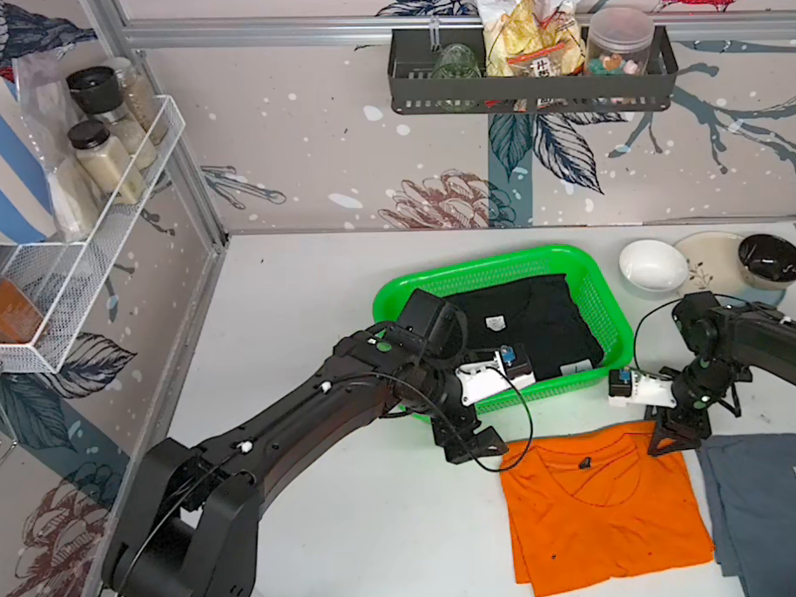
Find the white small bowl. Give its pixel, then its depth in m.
(653, 265), 1.130 m
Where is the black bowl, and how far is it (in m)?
(767, 261), 1.130 m
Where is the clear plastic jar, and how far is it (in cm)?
(621, 35), 83.9 cm
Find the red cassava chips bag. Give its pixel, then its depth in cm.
(533, 24), 84.1 cm
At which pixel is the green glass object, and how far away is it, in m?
(457, 58), 0.916 m
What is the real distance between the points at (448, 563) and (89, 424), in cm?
54.4
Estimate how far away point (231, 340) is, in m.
1.077
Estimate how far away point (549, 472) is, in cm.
90.2
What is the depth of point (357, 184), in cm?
120.5
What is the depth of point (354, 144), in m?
1.149
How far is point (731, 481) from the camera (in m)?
0.889
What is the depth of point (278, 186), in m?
1.205
